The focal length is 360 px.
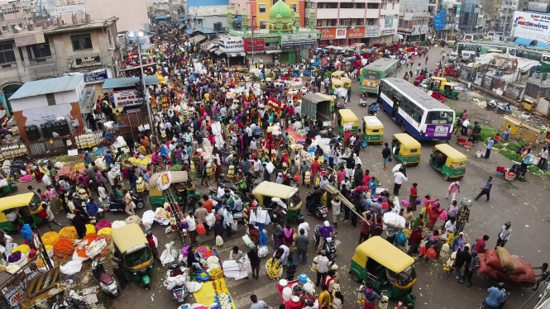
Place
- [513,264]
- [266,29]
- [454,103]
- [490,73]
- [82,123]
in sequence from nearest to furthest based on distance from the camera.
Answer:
[513,264] < [82,123] < [454,103] < [490,73] < [266,29]

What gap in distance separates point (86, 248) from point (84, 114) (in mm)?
12991

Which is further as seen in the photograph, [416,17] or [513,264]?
[416,17]

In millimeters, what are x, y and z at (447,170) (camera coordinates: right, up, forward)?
(8385, -786, 17671)

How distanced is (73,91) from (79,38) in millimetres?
11722

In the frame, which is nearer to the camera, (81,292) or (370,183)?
(81,292)

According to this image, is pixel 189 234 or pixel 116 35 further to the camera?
pixel 116 35

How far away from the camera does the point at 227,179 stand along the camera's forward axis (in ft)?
58.4

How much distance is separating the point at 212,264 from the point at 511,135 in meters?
21.5

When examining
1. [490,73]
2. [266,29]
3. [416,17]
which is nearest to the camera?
[490,73]

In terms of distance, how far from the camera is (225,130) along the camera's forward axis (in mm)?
23517

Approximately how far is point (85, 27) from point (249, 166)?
2208cm

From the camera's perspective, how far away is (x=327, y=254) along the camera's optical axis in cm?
1178

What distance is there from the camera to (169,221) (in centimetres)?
1426

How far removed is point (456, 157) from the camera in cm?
1730

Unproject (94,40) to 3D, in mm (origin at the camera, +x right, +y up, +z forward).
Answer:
(-15272, 9704, 30869)

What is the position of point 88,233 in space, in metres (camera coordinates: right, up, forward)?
(-6.97, -2.95, 13.57)

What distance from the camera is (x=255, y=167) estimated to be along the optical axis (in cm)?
1728

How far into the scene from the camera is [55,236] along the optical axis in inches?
525

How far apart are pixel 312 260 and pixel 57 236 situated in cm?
933

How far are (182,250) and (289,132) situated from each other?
13066 mm

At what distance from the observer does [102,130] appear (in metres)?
22.3

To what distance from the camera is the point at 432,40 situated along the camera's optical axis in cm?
7322
